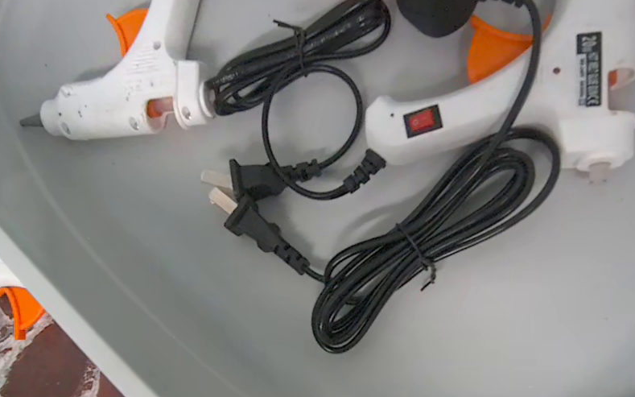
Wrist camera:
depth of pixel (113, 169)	12 inches.
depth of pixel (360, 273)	9 inches.
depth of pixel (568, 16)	10 inches.
